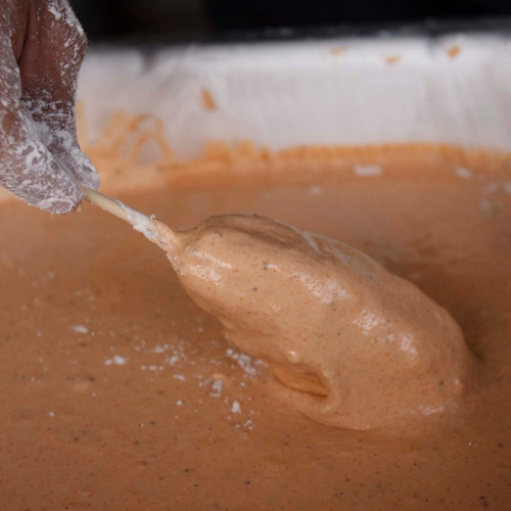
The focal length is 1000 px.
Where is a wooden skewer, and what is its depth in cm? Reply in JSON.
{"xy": [134, 219], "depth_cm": 36.6}
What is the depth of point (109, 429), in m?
0.39
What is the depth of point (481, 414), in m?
0.40
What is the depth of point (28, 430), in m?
0.39
